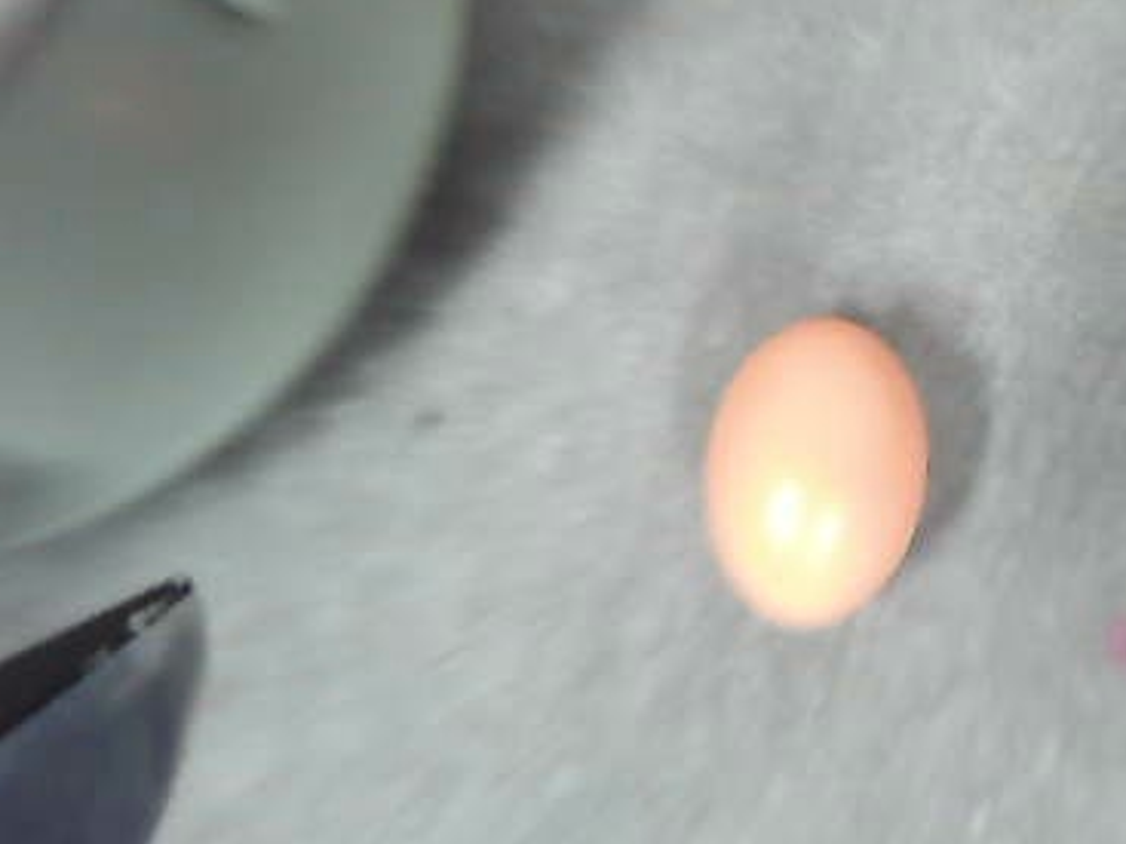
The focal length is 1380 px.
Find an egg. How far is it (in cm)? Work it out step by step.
Pixel: (817, 455)
Edge pixels: (816, 320), (816, 627)
Size in pixels = 627 - 320 = 307 px
True size ≈ 5.9 cm
Depth = focal length * true size / size in pixels = 1380 * 5.9 / 307 = 26.5 cm
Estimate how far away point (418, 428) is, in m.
0.316
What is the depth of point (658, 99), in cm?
32.2
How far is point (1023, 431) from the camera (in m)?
0.286
